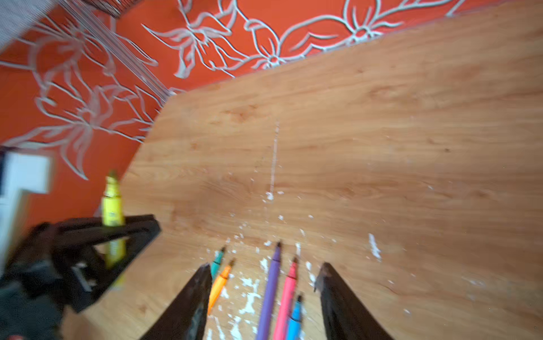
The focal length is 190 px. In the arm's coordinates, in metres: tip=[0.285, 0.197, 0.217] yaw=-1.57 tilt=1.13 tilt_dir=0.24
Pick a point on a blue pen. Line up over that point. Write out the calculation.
Blue pen: at (295, 323)
Going straight down, the gripper lands at: (335, 290)
Offset right in the picture ~ -0.053 m
Offset up in the picture ~ -0.032 m
Picture right, in the arm's axes = (cos(yaw), sin(yaw)) = (cos(-1.57), sin(-1.57)) = (0.001, -1.000)
Picture up, in the arm's axes = (-sin(yaw), cos(yaw)) = (1.000, 0.001)
Move = offset right * picture right + offset up * picture up = -0.053 * (0.001, -1.000) + (-0.032) * (1.000, 0.001) = (-0.032, 0.053) m
Target = tip + move = (0.285, 0.197) + (-0.032, 0.053) = (0.253, 0.250) m
Length of the move = sqrt((-0.032)**2 + 0.053**2) = 0.062 m
Already lined up (within 0.02 m)? 0.062 >= 0.02, so no
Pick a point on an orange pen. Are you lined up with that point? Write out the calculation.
Orange pen: at (221, 279)
Going straight down, the gripper lands at: (335, 290)
Offset right in the picture ~ -0.171 m
Offset up in the picture ~ 0.020 m
Picture right, in the arm's axes = (cos(yaw), sin(yaw)) = (cos(-1.57), sin(-1.57)) = (0.001, -1.000)
Picture up, in the arm's axes = (-sin(yaw), cos(yaw)) = (1.000, 0.001)
Move = offset right * picture right + offset up * picture up = -0.171 * (0.001, -1.000) + 0.020 * (1.000, 0.001) = (0.020, 0.171) m
Target = tip + move = (0.285, 0.197) + (0.020, 0.171) = (0.305, 0.368) m
Length of the move = sqrt(0.020**2 + 0.171**2) = 0.172 m
Lined up (within 0.02 m)? 0.172 >= 0.02, so no
